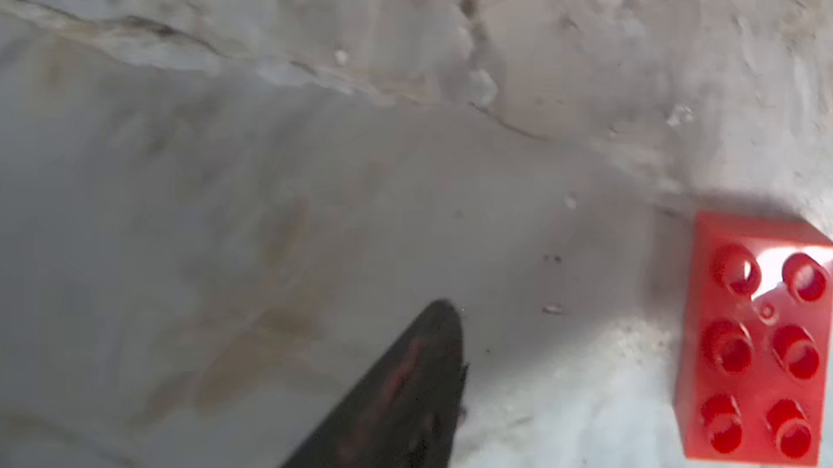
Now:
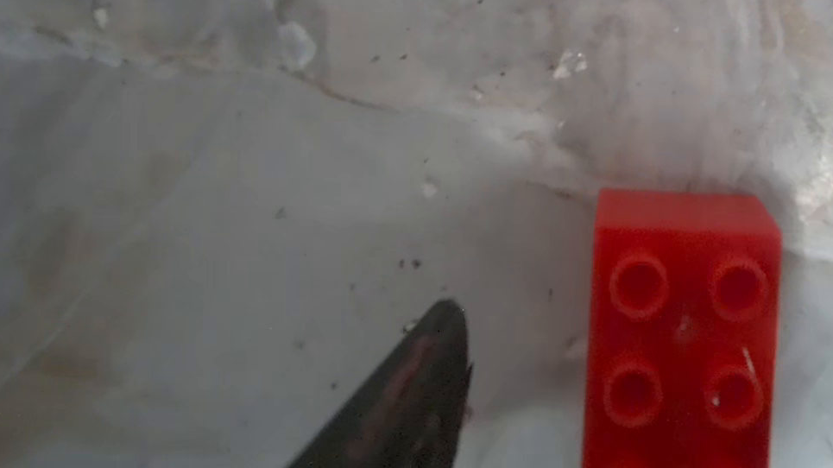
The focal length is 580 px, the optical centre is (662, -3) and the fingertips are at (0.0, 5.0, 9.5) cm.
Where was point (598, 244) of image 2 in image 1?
[697, 250]
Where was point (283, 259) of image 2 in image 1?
[458, 249]
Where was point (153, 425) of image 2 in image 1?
[346, 372]
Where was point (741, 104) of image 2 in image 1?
[802, 153]
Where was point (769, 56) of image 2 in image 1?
[823, 120]
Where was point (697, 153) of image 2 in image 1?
[768, 188]
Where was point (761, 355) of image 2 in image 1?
[822, 334]
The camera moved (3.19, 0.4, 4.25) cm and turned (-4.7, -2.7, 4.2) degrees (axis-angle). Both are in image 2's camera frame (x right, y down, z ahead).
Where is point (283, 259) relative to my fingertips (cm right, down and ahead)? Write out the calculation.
Same point in image 1: (458, 249)
Lens distortion: small
Without the rotation = (458, 249) rotated by (4.7, 2.7, -4.2) degrees = (510, 204)
Parallax in x = 510 − 283 = 227 px
Pixels from centre = 510 − 662 = -152 px
Depth = (focal length × move right − pixels from centre × move ahead) ÷ parallax = (580 × 3.19 − (-152) × 4.25) ÷ 227 = (1850.2 − (-646)) ÷ 227 = 2496.2 ÷ 227 = 11.0 cm
Right of the camera ≈ -7.2 cm
Down from the camera ≈ 4.6 cm
Offset = (right, down, depth) − fingertips = (-7.2, 4.6, 11.0) − (0.0, 5.0, 9.5) = (-7.2, -0.4, 1.5) cm
If I closed now, would that point be between the fingertips? no
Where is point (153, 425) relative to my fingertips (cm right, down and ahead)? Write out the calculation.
Same point in image 1: (346, 372)
Lens distortion: small
Without the rotation = (346, 372) rotated by (4.7, 2.7, -4.2) degrees = (419, 320)
Parallax in x = 419 − 153 = 266 px
Pixels from centre = 419 − 662 = -243 px
Depth = (focal length × move right − pixels from centre × move ahead) ÷ parallax = (580 × 3.19 − (-243) × 4.25) ÷ 266 = (1850.2 − (-1032.75)) ÷ 266 = 2882.95 ÷ 266 = 10.8 cm
Right of the camera ≈ -9.5 cm
Down from the camera ≈ 7.5 cm
Offset = (right, down, depth) − fingertips = (-9.5, 7.5, 10.8) − (0.0, 5.0, 9.5) = (-9.5, 2.5, 1.3) cm
If I closed now, would that point be between the fingertips? no
